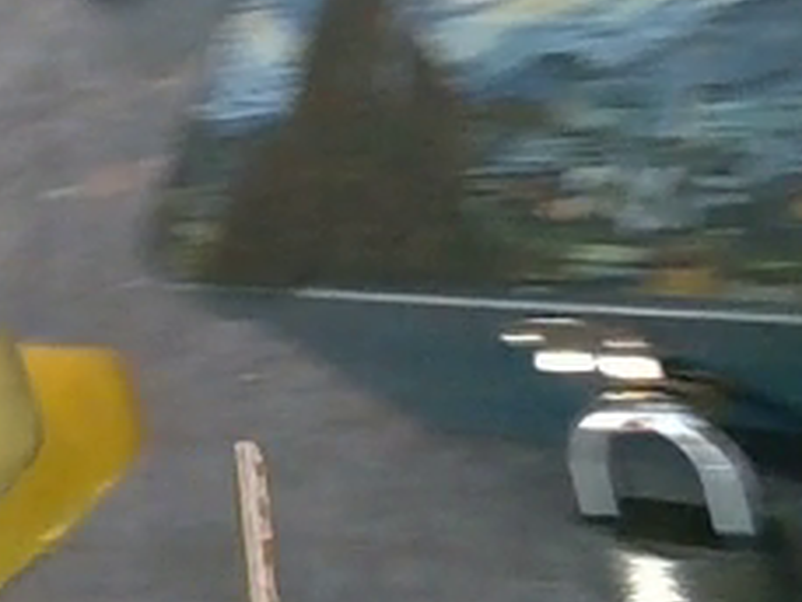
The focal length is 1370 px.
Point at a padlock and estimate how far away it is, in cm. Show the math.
Pixel: (709, 593)
Edge pixels: (612, 578), (765, 517)
Size in pixels = sqrt((765 - 612)^2 + (578 - 517)^2) = 165 px
Real size: about 2.5 cm
Distance from the camera = focal length * real size / size in pixels = 1370 * 2.5 / 165 = 20.8 cm
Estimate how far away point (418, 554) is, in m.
0.265
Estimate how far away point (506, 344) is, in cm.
19.8
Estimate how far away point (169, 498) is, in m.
0.316
